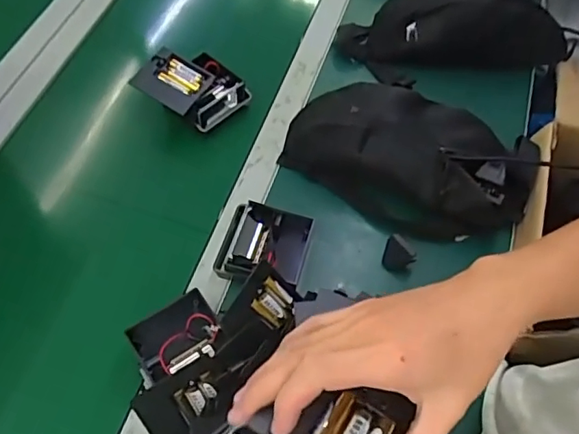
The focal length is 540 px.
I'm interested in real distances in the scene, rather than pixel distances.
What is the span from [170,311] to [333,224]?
0.219m

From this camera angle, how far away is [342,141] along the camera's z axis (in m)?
0.629

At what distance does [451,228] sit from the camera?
64.0 cm

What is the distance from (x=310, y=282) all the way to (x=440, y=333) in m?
0.337

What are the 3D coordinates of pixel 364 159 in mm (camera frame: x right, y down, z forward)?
(87, -66, 628)

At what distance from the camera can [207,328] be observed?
22.09 inches

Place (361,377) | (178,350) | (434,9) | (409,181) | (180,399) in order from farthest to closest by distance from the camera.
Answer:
(434,9) > (409,181) > (178,350) > (180,399) > (361,377)

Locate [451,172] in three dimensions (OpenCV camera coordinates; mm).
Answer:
(184, -50, 617)

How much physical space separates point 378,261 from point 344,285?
5.5 cm

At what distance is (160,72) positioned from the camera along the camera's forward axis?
0.705 metres

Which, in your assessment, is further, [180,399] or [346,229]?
[346,229]

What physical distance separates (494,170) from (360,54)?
0.301 metres

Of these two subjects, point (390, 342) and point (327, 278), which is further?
point (327, 278)

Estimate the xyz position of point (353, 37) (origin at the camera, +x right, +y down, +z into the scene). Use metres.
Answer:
(0.094, -0.266, 0.802)

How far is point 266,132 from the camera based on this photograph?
28.55 inches

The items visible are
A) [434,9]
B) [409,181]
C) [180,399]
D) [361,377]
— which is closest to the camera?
[361,377]

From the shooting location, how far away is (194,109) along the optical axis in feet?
2.287

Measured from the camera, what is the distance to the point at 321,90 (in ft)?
2.469

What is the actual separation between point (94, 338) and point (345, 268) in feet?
1.476

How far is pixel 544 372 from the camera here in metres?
0.441

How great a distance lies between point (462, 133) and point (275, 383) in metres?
0.458

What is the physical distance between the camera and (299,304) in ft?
1.871
